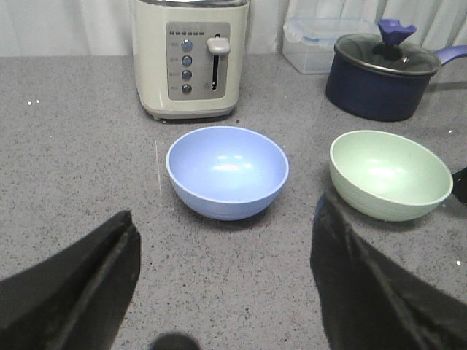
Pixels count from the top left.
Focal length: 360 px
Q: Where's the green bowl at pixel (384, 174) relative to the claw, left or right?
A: right
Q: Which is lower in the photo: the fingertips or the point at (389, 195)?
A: the fingertips
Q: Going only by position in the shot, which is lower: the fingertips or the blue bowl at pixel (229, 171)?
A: the fingertips
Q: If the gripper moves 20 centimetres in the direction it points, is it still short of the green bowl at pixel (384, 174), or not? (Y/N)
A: Y
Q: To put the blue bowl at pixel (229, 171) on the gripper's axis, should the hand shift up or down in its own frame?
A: down
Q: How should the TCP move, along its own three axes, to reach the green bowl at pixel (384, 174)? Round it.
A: right: 8 inches; down: 4 inches; forward: 13 inches
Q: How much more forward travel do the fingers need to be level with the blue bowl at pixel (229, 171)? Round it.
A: approx. 13 inches
